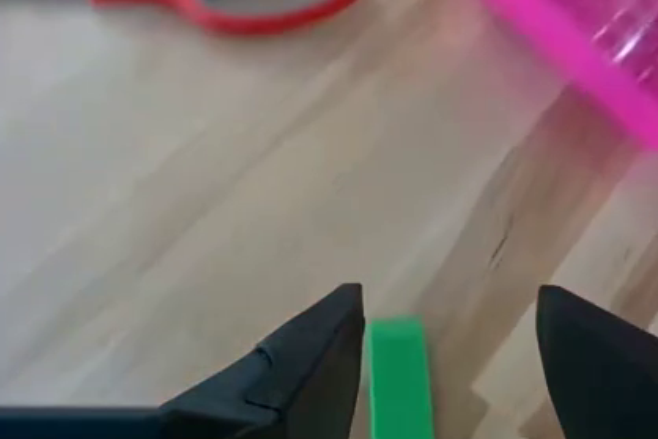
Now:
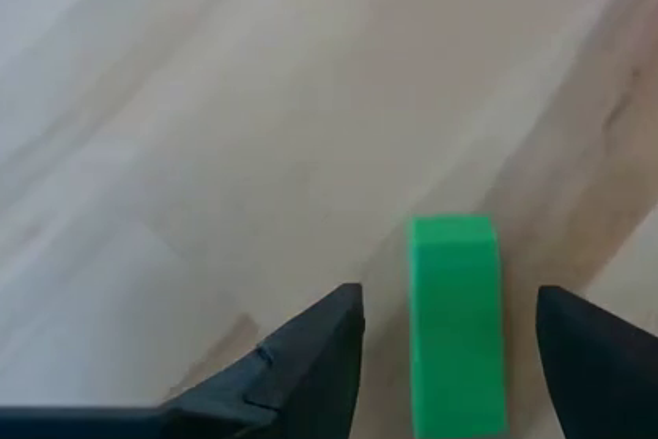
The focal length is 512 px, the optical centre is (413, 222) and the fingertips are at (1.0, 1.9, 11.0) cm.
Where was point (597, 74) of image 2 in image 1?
[486, 222]
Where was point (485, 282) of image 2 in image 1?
[417, 363]
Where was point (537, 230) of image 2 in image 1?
[450, 327]
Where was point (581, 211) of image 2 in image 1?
[479, 314]
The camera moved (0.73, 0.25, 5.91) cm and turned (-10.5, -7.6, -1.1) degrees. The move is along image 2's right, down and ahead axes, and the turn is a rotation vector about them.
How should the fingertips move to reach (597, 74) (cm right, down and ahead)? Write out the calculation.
Same point in image 1: (486, 222)
Lens distortion: small
With the camera's turn undone = (486, 222) rotated by (10.5, 7.6, 1.1) degrees = (560, 128)
Shift in y = 128 − 74 = 54 px
Pixels from centre = 128 − 222 = -94 px
Depth = (focal length × move down − pixels from centre × move ahead) / shift = (512 × 0.25 − (-94) × 5.91) / 54 = (128 − (-555.54)) / 54 = 683.54 / 54 = 12.7 cm
Right of the camera = (x − centre x) × depth / focal length = (597 − 413) × 12.7 / 512 = 4.6 cm
Down from the camera = (y − centre y) × depth / focal length = (74 − 222) × 12.7 / 512 = -3.7 cm
From the fingertips = (right, down, depth) − fingertips = (4.6, -3.7, 12.7) − (1.0, 1.9, 11.0) = (3.6, -5.6, 1.7) cm
Between the fingers? no
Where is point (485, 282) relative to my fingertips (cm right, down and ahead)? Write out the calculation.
Same point in image 1: (417, 363)
Lens distortion: small, but the parallax is too slight for a reliable depth
Depth by eye ≈ 11.5 cm
Right of the camera = (x − centre x) × depth / focal length = (485 − 413) × 11.5 / 512 = 1.6 cm
Down from the camera = (y − centre y) × depth / focal length = (282 − 222) × 11.5 / 512 = 1.3 cm
From the fingertips = (right, down, depth) − fingertips = (1.6, 1.3, 11.5) − (1.0, 1.9, 11.0) = (0.6, -0.6, 0.5) cm
Between the fingers? maybe
